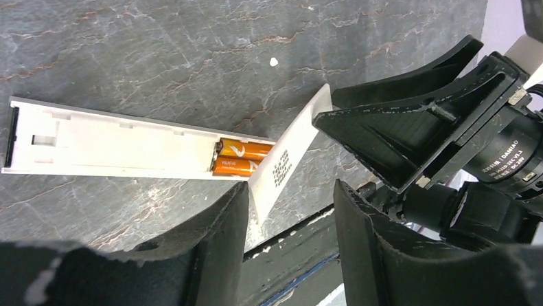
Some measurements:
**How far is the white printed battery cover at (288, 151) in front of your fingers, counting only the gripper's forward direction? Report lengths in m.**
0.04 metres

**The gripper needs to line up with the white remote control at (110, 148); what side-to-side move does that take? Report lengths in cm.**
8 centimetres left

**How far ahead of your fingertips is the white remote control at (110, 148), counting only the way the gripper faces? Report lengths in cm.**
1 centimetre

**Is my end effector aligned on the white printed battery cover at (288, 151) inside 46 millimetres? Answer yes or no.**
yes

